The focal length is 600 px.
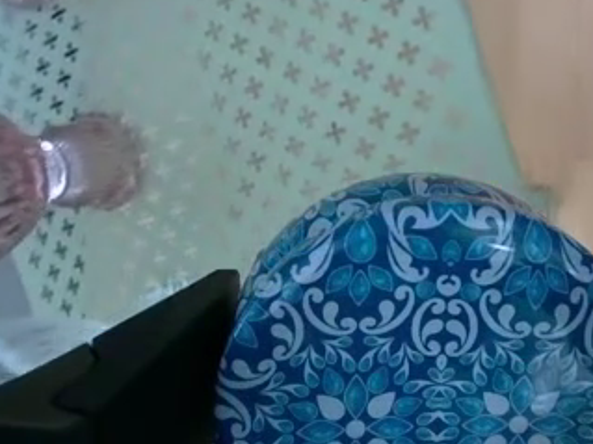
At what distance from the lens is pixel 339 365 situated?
0.085m

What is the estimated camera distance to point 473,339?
0.271ft

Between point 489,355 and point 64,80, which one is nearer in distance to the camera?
point 489,355

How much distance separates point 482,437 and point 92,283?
0.714 ft

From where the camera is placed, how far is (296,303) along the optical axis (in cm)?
8.4

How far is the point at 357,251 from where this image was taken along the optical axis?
82 mm

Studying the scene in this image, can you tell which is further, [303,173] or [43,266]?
[43,266]

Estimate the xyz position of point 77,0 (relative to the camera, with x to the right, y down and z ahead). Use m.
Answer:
(-0.087, -0.089, 0.246)

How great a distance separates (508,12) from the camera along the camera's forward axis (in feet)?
0.981

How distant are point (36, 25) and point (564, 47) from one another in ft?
0.808

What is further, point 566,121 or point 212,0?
point 566,121

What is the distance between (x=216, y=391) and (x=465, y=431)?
0.035 meters

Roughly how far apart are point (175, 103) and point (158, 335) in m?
0.173

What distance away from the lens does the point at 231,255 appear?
0.797ft

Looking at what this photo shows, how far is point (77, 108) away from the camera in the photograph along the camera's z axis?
0.841ft

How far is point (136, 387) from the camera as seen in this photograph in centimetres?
7.0

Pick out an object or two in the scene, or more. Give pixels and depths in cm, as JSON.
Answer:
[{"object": "blue patterned holder", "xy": [437, 300], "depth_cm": 8.2}]

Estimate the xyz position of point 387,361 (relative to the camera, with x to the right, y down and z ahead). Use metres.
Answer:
(0.013, 0.019, 0.084)
